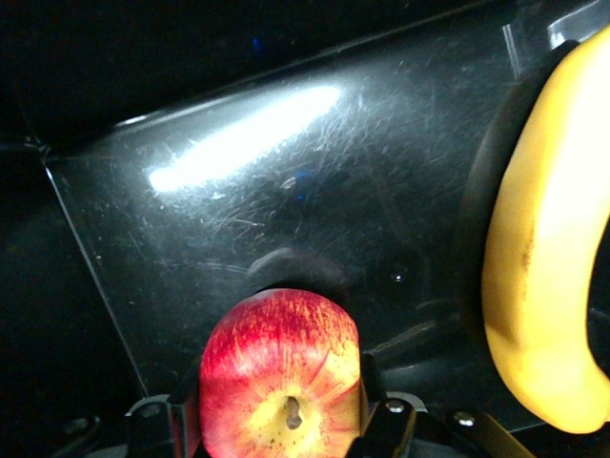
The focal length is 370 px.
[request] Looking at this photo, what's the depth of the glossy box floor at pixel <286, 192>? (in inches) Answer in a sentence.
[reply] The picture puts the glossy box floor at pixel <286, 192> at a depth of 7 in.
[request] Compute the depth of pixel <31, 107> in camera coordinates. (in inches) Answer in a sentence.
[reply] By my estimate, pixel <31, 107> is 5 in from the camera.
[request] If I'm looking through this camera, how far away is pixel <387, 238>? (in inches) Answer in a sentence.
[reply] By my estimate, pixel <387, 238> is 7 in from the camera.
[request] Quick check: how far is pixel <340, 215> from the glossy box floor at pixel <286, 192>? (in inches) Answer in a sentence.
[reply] From pixel <340, 215> to the glossy box floor at pixel <286, 192> it is 1 in.
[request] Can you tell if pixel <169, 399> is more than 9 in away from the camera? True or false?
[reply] False.
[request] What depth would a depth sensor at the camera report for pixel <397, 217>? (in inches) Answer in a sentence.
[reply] Relative to the camera, pixel <397, 217> sits at a depth of 7 in.
